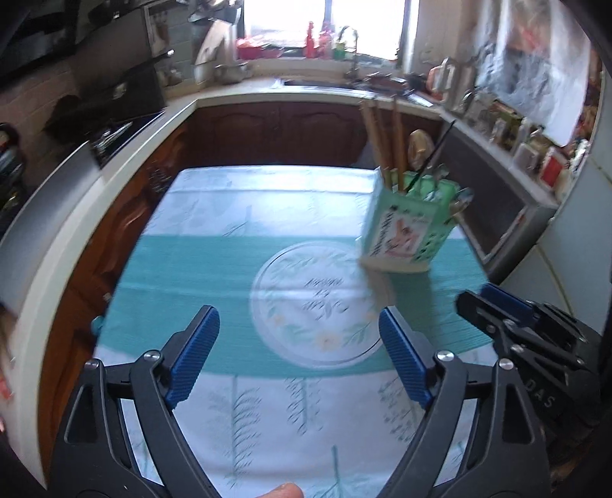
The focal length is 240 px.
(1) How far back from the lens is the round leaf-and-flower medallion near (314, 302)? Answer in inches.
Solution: Around 11.5 inches.
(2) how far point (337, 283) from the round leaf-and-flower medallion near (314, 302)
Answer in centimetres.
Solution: Around 4.5 centimetres.
